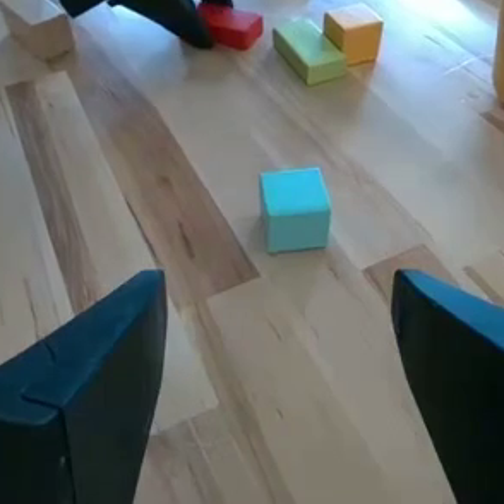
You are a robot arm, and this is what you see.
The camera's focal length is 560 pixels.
For this image, determine the depth of the green block located at column 309, row 50. Round it.

~38 cm

For this image, determine the depth of the small teal cube located at column 294, row 187. Round it.

~27 cm

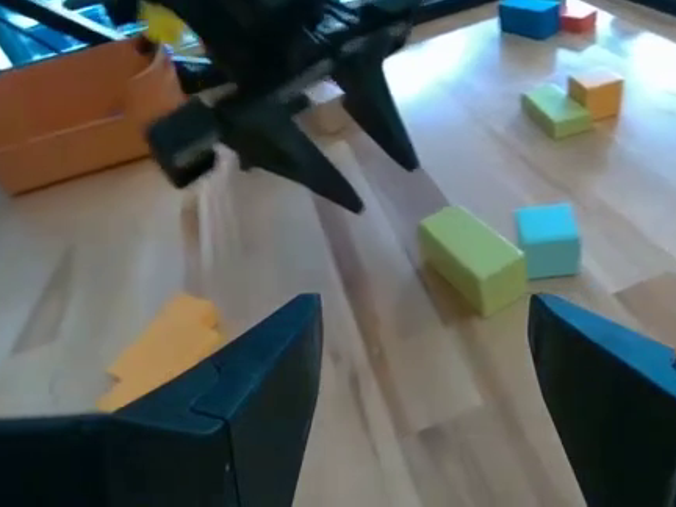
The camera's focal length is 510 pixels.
For this image, determine the depth of the small teal cube located at column 546, row 222. Round it.

~27 cm

For this image, determine the depth of the green block located at column 476, row 258. Round it.

~26 cm

